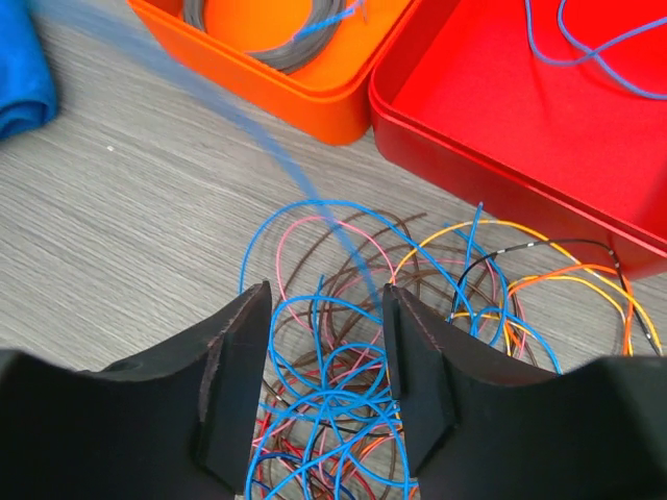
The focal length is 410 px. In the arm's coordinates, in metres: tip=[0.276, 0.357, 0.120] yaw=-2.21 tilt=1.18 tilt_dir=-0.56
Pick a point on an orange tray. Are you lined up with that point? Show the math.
Orange tray: at (320, 99)
Going straight down, the gripper lands at: (360, 327)
Gap right in the image: about -0.013 m
Gap up in the image: about 0.117 m
Image right, in the arm's axes = (cos(yaw), sin(yaw)) = (cos(-2.21), sin(-2.21)) = (-0.597, -0.803)
Image up, in the arm's axes = (-sin(yaw), cos(yaw)) = (0.803, -0.597)
Move = gap right * image right + gap up * image up = -0.013 * (-0.597, -0.803) + 0.117 * (0.803, -0.597) = (0.102, -0.059) m
New position = tip + move = (0.276, 0.357) + (0.102, -0.059) = (0.378, 0.298) m
Distance to move = sqrt(0.102^2 + (-0.059)^2) = 0.118 m
Lined up (within 0.02 m)? 0.118 >= 0.02, so no
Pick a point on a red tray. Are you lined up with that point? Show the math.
Red tray: at (561, 151)
Going straight down, the gripper lands at: (360, 327)
Gap right in the image: about 0.124 m
Gap up in the image: about 0.103 m
Image right, in the arm's axes = (cos(yaw), sin(yaw)) = (cos(-2.21), sin(-2.21)) = (-0.597, -0.803)
Image up, in the arm's axes = (-sin(yaw), cos(yaw)) = (0.803, -0.597)
Move = gap right * image right + gap up * image up = 0.124 * (-0.597, -0.803) + 0.103 * (0.803, -0.597) = (0.009, -0.161) m
New position = tip + move = (0.276, 0.357) + (0.009, -0.161) = (0.285, 0.196) m
Distance to move = sqrt(0.009^2 + (-0.161)^2) = 0.161 m
Lined up (within 0.02 m)? 0.161 >= 0.02, so no
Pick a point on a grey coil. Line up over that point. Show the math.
Grey coil: at (288, 57)
Going straight down, the gripper lands at: (360, 327)
Gap right in the image: about -0.045 m
Gap up in the image: about 0.183 m
Image right, in the arm's axes = (cos(yaw), sin(yaw)) = (cos(-2.21), sin(-2.21)) = (-0.597, -0.803)
Image up, in the arm's axes = (-sin(yaw), cos(yaw)) = (0.803, -0.597)
Move = gap right * image right + gap up * image up = -0.045 * (-0.597, -0.803) + 0.183 * (0.803, -0.597) = (0.174, -0.073) m
New position = tip + move = (0.276, 0.357) + (0.174, -0.073) = (0.450, 0.284) m
Distance to move = sqrt(0.174^2 + (-0.073)^2) = 0.189 m
Already lined up (within 0.02 m)? 0.189 >= 0.02, so no
